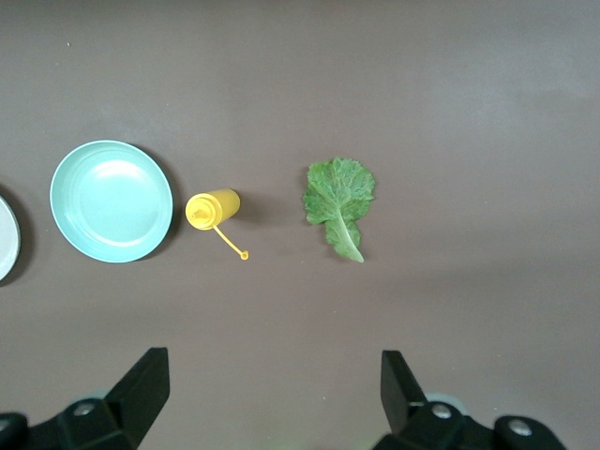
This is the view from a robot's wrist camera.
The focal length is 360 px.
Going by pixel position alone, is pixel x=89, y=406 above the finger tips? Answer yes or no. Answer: no
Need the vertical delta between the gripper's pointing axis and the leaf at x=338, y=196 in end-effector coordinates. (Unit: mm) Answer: up 59 mm
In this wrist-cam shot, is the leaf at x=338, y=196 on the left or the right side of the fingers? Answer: right
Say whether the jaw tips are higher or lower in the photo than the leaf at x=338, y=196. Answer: lower
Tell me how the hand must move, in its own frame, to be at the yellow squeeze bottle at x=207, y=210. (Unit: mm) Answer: left 105 mm / up 46 mm / forward 301 mm
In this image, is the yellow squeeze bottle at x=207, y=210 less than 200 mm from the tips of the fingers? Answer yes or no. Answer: no
